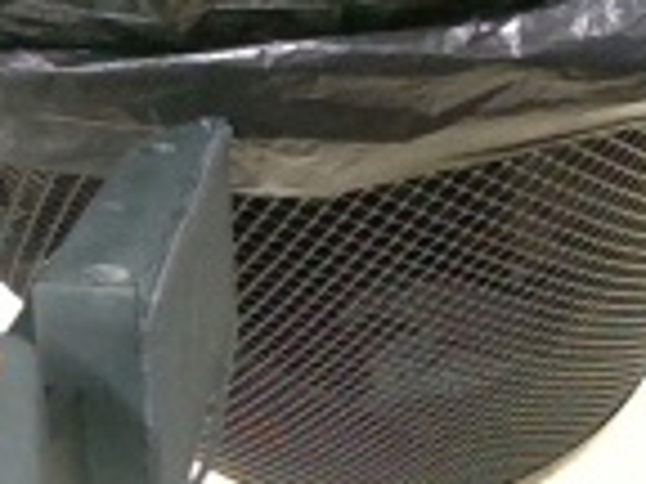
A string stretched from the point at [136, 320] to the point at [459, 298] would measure 0.136 m.
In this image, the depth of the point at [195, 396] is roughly 0.088 m.
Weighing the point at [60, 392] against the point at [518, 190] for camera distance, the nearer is the point at [60, 392].
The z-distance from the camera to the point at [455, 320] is 0.207 m.
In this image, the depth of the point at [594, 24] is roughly 0.133 m.
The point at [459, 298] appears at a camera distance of 0.200 m.
